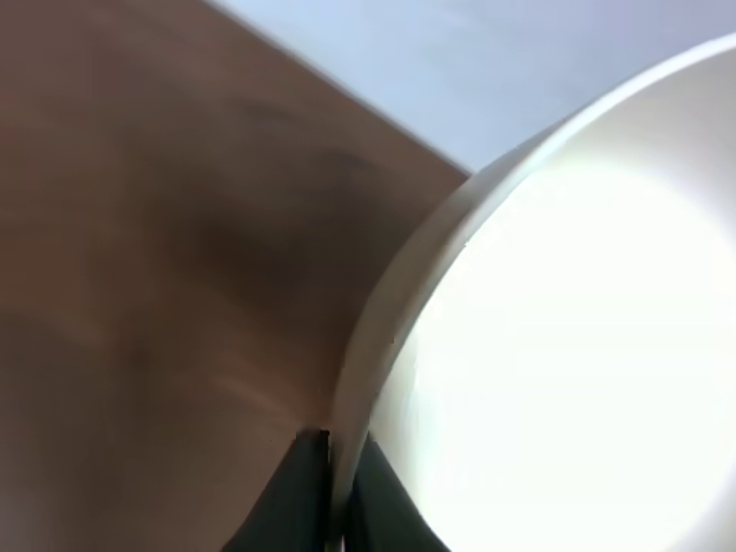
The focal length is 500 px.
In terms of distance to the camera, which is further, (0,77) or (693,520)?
(0,77)

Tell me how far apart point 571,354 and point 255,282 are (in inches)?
11.26

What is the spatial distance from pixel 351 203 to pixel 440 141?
153 mm

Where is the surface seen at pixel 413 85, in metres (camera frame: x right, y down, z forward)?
(0.044, -0.192, 0.507)

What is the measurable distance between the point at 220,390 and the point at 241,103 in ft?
0.85

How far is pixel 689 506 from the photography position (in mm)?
155

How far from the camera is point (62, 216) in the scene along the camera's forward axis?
12.55 inches

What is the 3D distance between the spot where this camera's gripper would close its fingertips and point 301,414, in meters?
0.28

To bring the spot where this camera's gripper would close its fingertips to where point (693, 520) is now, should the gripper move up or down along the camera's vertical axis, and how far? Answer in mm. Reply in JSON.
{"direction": "down", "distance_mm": 39}

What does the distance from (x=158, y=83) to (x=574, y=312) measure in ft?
1.28

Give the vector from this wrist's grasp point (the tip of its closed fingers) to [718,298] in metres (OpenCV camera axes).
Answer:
(0.106, -0.028, 0.052)

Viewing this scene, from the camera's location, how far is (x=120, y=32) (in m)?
0.40

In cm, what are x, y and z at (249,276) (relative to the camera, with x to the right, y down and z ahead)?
(-9.4, 0.1, 38.5)

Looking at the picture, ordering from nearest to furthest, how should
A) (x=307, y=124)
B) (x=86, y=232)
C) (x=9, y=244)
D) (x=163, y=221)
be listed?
1. (x=9, y=244)
2. (x=86, y=232)
3. (x=163, y=221)
4. (x=307, y=124)

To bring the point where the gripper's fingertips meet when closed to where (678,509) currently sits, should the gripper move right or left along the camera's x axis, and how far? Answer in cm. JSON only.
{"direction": "right", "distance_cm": 10.1}

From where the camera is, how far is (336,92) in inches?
20.56

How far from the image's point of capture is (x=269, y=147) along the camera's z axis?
0.44 m

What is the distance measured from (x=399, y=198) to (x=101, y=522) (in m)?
0.38

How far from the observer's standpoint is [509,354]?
13.4 cm

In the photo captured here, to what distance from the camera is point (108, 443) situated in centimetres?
28.7

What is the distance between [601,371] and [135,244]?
1.012 ft

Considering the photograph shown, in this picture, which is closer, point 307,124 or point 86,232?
point 86,232

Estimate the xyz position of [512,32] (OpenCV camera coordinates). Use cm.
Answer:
(12.6, -21.3, 44.7)

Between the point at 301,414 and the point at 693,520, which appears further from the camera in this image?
the point at 301,414

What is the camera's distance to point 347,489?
0.07 meters

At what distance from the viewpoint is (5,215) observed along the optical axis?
0.30 m

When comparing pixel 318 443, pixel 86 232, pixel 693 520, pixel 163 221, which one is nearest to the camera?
pixel 318 443
